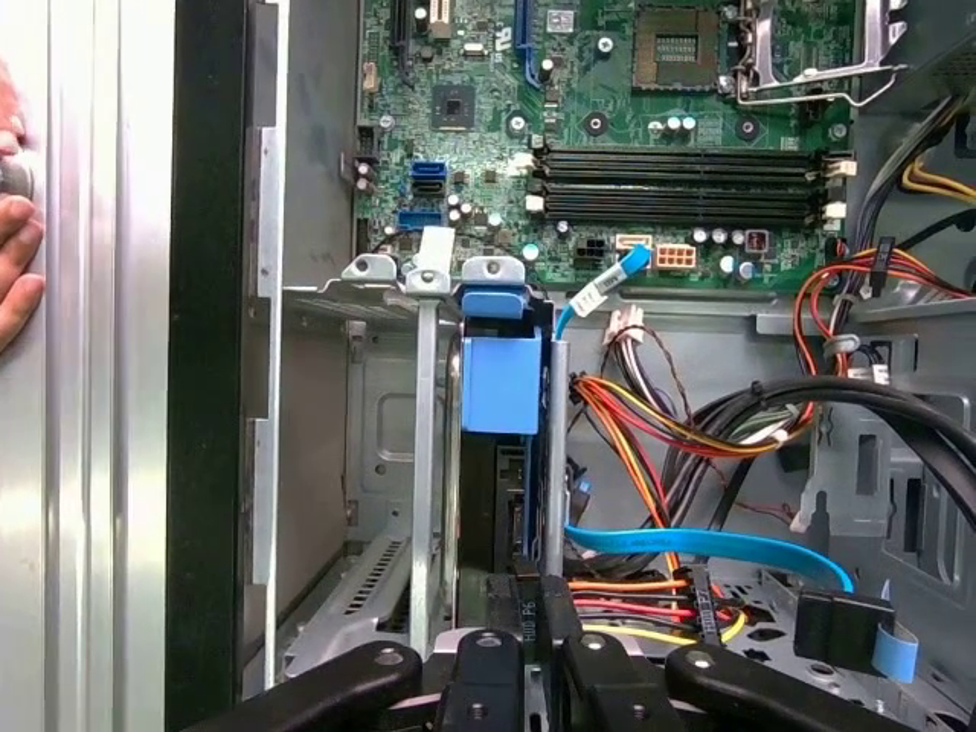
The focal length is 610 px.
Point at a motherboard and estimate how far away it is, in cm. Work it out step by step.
Location: (574, 133)
Endpoints: (358, 136), (847, 148)
Apparent size = sqrt((847 - 358)^2 + (148 - 136)^2) = 489 px
Physical size: about 24.1 cm
Depth = focal length * physical size / apparent size = 610 * 24.1 / 489 = 30.1 cm
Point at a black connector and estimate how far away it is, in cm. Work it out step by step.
Location: (839, 624)
Endpoints: (834, 666), (850, 594)
Apparent size = sqrt((850 - 834)^2 + (666 - 594)^2) = 74 px
Physical size: about 1.5 cm
Depth = focal length * physical size / apparent size = 610 * 1.5 / 74 = 12.4 cm
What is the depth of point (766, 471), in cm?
31.4
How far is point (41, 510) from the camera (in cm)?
33.5
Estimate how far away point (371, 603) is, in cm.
22.4
